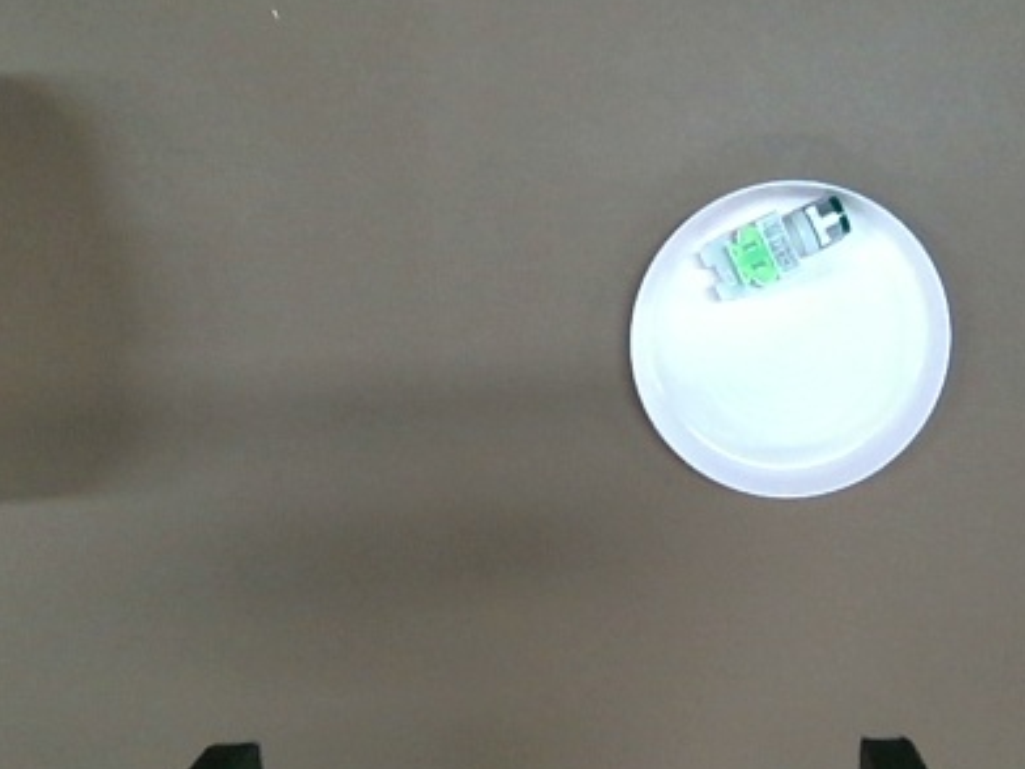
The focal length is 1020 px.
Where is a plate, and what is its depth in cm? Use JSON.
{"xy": [809, 398], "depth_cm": 60.3}
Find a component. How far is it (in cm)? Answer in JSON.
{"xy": [775, 249], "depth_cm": 56.4}
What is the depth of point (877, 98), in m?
0.576
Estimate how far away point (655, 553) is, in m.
0.625
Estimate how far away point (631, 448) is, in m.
0.615
